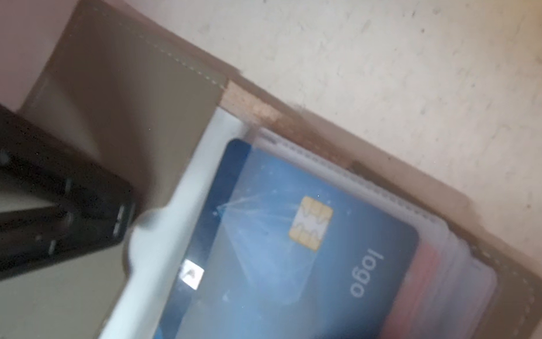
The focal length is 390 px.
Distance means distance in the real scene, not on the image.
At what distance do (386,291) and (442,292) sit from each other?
0.57 inches

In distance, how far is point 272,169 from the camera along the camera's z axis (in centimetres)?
10.7

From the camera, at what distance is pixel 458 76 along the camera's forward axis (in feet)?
0.315

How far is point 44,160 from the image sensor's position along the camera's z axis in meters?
0.110

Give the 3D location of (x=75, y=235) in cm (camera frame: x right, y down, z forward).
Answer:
(-5.1, 1.6, 12.0)

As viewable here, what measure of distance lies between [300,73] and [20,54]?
0.104 metres

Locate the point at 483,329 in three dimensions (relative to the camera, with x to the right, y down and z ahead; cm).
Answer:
(5.5, 3.9, 9.4)

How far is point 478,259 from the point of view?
0.093 m

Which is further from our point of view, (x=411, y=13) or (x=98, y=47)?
(x=98, y=47)

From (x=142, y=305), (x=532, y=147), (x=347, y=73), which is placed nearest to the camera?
(x=532, y=147)

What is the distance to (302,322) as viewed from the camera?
0.105m

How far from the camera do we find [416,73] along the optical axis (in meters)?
0.101

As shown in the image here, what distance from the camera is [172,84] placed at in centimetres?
13.2

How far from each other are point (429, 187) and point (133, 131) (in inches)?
3.72

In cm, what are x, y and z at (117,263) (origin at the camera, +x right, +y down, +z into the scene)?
(-4.5, 2.7, 13.4)

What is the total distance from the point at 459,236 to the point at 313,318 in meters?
0.044

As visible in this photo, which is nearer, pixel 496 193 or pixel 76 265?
pixel 496 193

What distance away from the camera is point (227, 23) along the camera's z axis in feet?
0.408

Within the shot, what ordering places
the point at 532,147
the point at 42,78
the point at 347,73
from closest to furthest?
the point at 532,147
the point at 347,73
the point at 42,78

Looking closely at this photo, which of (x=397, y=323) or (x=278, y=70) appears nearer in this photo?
(x=397, y=323)

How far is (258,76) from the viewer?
0.120 m

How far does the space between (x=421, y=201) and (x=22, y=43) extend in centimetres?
14.7

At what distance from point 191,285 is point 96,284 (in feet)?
0.120
